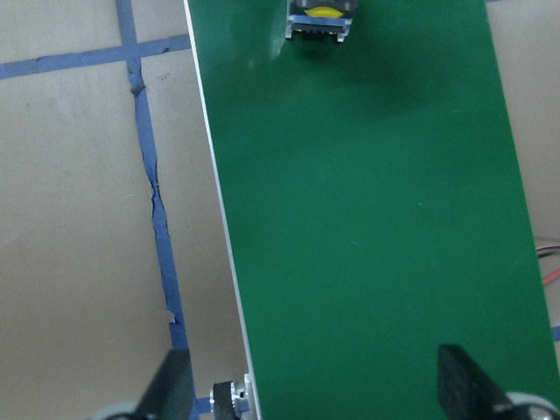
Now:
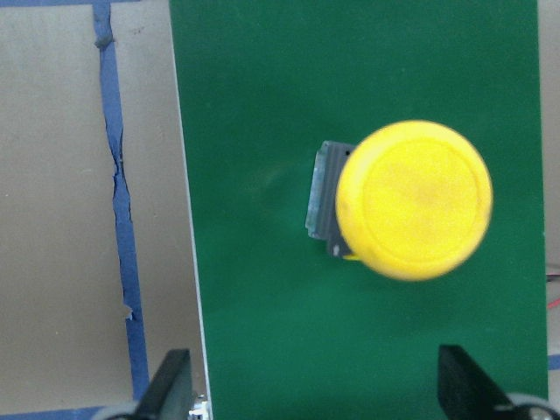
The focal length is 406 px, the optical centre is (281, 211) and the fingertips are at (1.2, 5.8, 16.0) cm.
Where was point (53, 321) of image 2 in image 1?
[106, 332]
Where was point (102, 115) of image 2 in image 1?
[139, 148]
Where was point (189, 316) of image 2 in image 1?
[226, 316]
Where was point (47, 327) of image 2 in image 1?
[101, 338]
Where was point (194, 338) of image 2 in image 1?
[231, 336]
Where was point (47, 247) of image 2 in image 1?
[98, 265]
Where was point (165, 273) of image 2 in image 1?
[201, 279]
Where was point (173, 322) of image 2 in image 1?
[211, 323]
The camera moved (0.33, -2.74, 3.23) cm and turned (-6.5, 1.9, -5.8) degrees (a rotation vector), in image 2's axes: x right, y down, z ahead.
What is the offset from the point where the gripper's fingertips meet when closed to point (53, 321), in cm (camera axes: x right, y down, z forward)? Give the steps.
Same point in image 1: (106, 332)
Lens distortion: small
Without the rotation = (106, 332) rotated by (6.5, -1.9, 5.8) degrees = (85, 266)
Disparity in y = 266 - 321 = -55 px
Pixels from centre = 266 - 211 = 55 px
Depth = (focal length * move down - pixels from centre * move ahead) / disparity = (406 * (-2.74) - 55 * 3.23) / (-55) = (-1112.44 - 177.65) / (-55) = -1290.09 / (-55) = 23.5 cm
Right of the camera = (x - centre x) * depth / focal length = (53 - 281) * 23.5 / 406 = -13.2 cm
Down from the camera = (y - centre y) * depth / focal length = (321 - 211) * 23.5 / 406 = 6.4 cm
From the fingertips = (right, down, depth) - fingertips = (-13.2, 6.4, 23.5) - (1.2, 5.8, 16.0) = (-14.4, 0.6, 7.5) cm
If I closed now, would that point be between the fingertips? no
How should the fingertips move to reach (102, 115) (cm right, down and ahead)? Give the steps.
Same point in image 1: (139, 148)
Lens distortion: small
Without the rotation = (139, 148) rotated by (6.5, -1.9, 5.8) degrees = (129, 83)
Disparity in y = 83 - 115 = -32 px
Pixels from centre = 83 - 211 = -128 px
Depth = (focal length * move down - pixels from centre * move ahead) / disparity = (406 * (-2.74) - (-128) * 3.23) / (-32) = (-1112.44 - (-413.44)) / (-32) = -699 / (-32) = 21.8 cm
Right of the camera = (x - centre x) * depth / focal length = (102 - 281) * 21.8 / 406 = -9.6 cm
Down from the camera = (y - centre y) * depth / focal length = (115 - 211) * 21.8 / 406 = -5.2 cm
From the fingertips = (right, down, depth) - fingertips = (-9.6, -5.2, 21.8) - (1.2, 5.8, 16.0) = (-10.8, -11.0, 5.8) cm
If I closed now, would that point be between the fingertips? no
